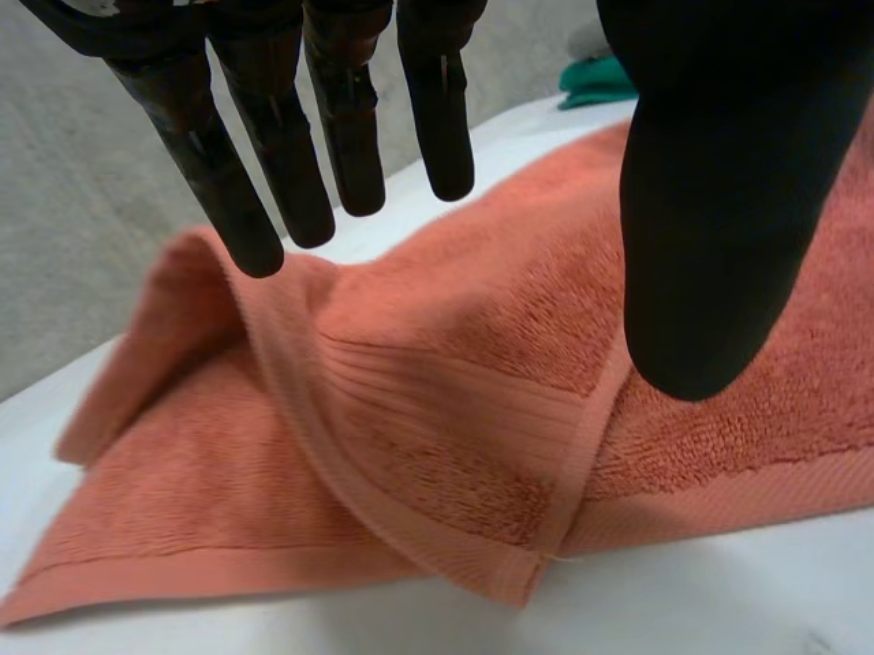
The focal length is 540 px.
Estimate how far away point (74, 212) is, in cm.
56.6
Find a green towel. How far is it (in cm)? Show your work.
Position in the image: (598, 81)
Edge pixels: (591, 61), (598, 102)
Size in pixels = sqrt((598 - 591)^2 + (102 - 61)^2) = 42 px
Physical size: about 4.6 cm
Distance = focal length * physical size / size in pixels = 540 * 4.6 / 42 = 59.1 cm
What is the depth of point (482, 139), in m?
0.750
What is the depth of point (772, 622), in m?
0.131
